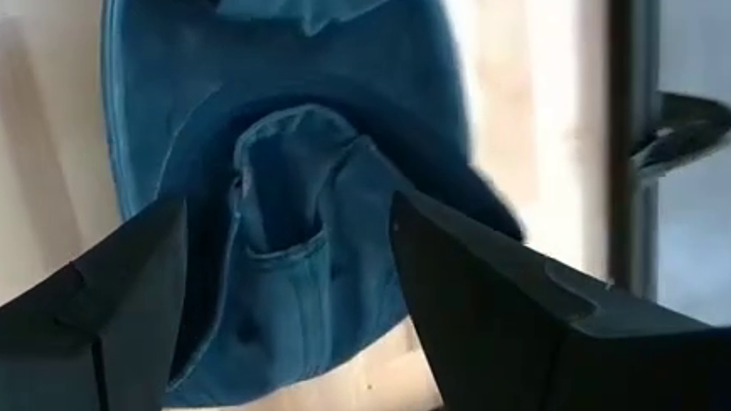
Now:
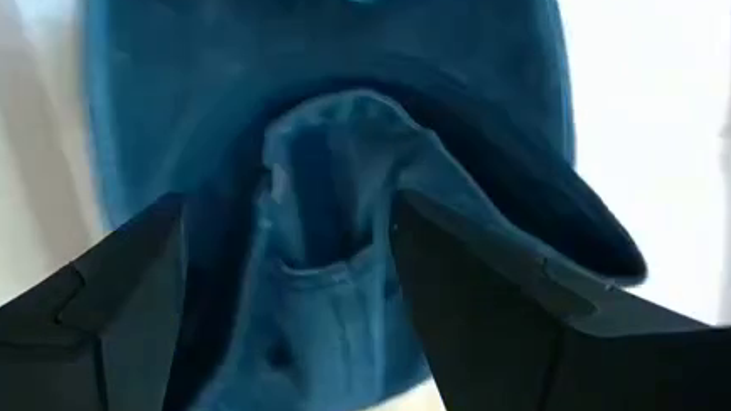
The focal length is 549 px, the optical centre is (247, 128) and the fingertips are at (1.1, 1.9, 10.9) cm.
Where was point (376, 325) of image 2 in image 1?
[325, 299]
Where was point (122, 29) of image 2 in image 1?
[124, 58]
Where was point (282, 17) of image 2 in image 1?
[246, 48]
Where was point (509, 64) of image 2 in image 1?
[419, 82]
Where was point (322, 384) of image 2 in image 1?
[285, 355]
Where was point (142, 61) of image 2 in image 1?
[142, 82]
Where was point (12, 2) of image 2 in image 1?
[19, 36]
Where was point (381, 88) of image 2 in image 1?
[326, 103]
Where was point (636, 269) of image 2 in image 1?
[519, 236]
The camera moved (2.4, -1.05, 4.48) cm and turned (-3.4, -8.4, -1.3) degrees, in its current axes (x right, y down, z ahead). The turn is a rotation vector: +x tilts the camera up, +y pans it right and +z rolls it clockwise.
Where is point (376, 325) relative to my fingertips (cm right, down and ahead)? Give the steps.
Same point in image 1: (325, 299)
Lens distortion: small
Without the rotation = (325, 299) rotated by (3.4, 8.4, 1.3) degrees = (404, 271)
Disparity in y = 271 − 325 = -54 px
Pixels from centre = 271 − 128 = 143 px
Depth = (focal length × move down − pixels from centre × move ahead) ÷ disparity = (549 × (-1.05) − 143 × 4.48) ÷ (-54) = (-576.45 − 640.64) ÷ (-54) = -1217.09 ÷ (-54) = 22.5 cm
Right of the camera = (x − centre x) × depth ÷ focal length = (376 − 247) × 22.5 ÷ 549 = 5.3 cm
Down from the camera = (y − centre y) × depth ÷ focal length = (325 − 128) × 22.5 ÷ 549 = 8.1 cm
From the fingertips = (right, down, depth) − fingertips = (5.3, 8.1, 22.5) − (1.1, 1.9, 10.9) = (4.2, 6.2, 11.6) cm
Would closing now pinch that exact spot? no
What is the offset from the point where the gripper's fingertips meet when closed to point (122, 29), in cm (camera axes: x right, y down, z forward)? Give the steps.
Same point in image 1: (124, 58)
Lens distortion: small
Without the rotation = (124, 58) rotated by (3.4, 8.4, 1.3) degrees = (208, 25)
Disparity in x = 208 − 122 = 86 px
Pixels from centre = 208 − 247 = -39 px
Depth = (focal length × move right − pixels from centre × move ahead) ÷ disparity = (549 × 2.4 − (-39) × 4.48) ÷ 86 = (1317.6 − (-174.72)) ÷ 86 = 1492.32 ÷ 86 = 17.4 cm
Right of the camera = (x − centre x) × depth ÷ focal length = (122 − 247) × 17.4 ÷ 549 = -4.0 cm
Down from the camera = (y − centre y) × depth ÷ focal length = (29 − 128) × 17.4 ÷ 549 = -3.1 cm
From the fingertips = (right, down, depth) − fingertips = (-4.0, -3.1, 17.4) − (1.1, 1.9, 10.9) = (-5.1, -5.0, 6.5) cm
Would closing now pinch that exact spot? no
